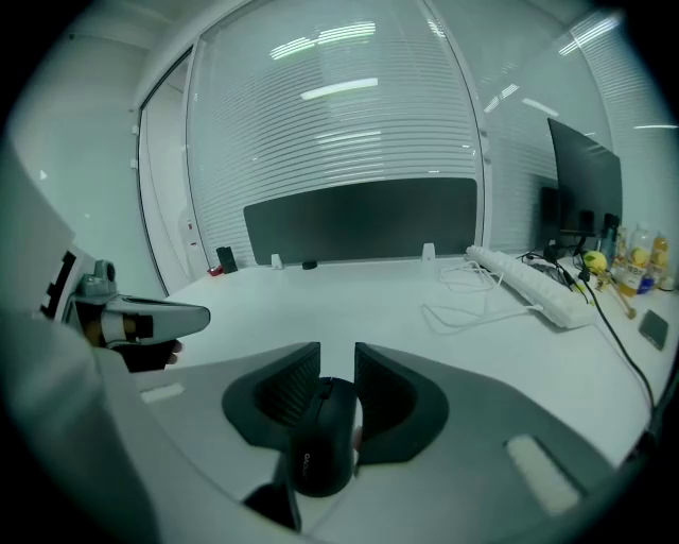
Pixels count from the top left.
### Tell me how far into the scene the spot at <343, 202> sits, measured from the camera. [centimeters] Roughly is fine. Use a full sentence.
Measured from the camera, the spot at <343, 202> is 47 centimeters away.

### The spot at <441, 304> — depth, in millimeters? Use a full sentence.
The spot at <441, 304> has a depth from the camera of 267 millimeters.

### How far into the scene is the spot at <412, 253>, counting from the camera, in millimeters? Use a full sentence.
In this image, the depth of the spot at <412, 253> is roughly 480 millimeters.

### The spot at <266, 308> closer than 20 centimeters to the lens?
no

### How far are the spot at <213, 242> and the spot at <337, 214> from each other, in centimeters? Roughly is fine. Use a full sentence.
A straight line from the spot at <213, 242> to the spot at <337, 214> would be 64 centimeters long.

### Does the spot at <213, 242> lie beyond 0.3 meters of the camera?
yes

